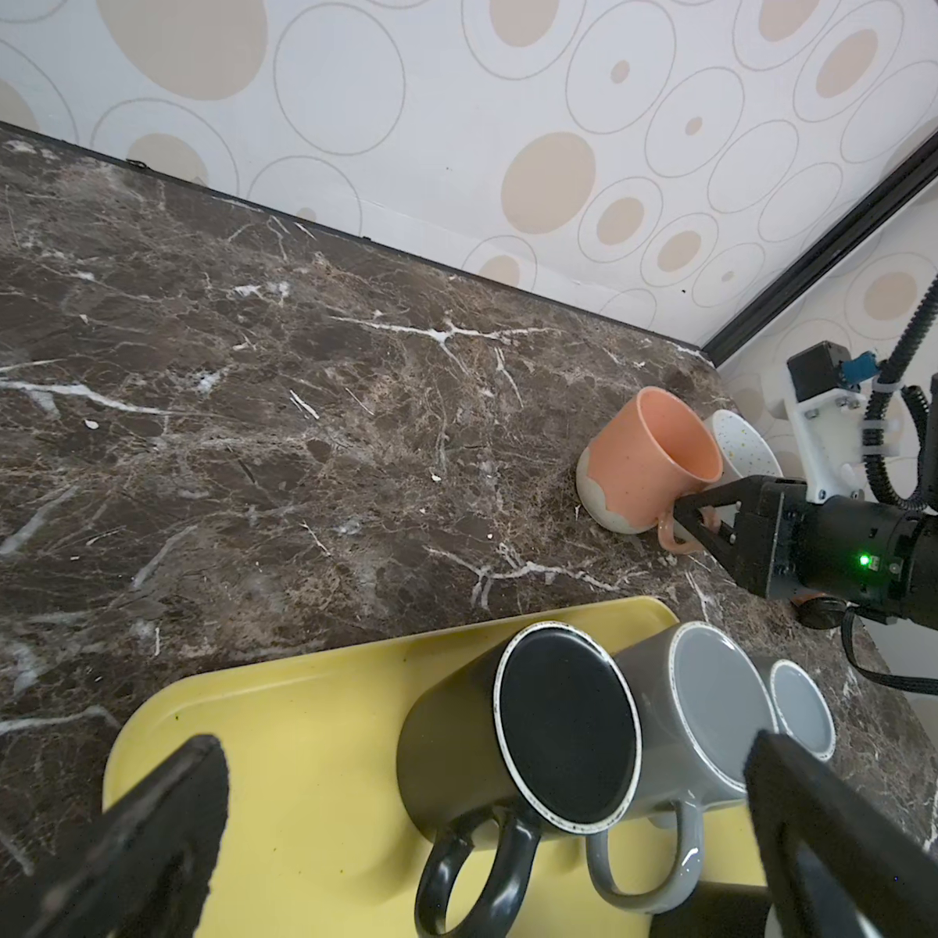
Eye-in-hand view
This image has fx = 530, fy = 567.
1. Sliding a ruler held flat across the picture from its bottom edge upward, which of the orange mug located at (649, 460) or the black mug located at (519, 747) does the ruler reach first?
the black mug
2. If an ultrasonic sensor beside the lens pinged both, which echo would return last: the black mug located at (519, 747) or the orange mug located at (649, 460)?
the orange mug
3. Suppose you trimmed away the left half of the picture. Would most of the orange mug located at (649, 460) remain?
yes
